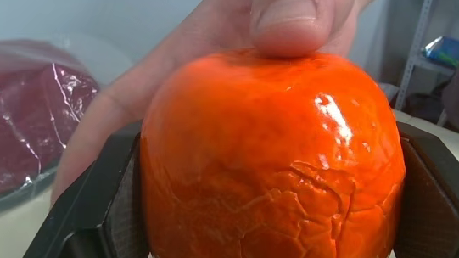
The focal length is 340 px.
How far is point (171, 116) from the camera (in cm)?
6.9
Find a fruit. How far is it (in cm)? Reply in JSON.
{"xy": [271, 158], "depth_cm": 6.1}
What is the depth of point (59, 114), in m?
0.37
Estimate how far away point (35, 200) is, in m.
0.32
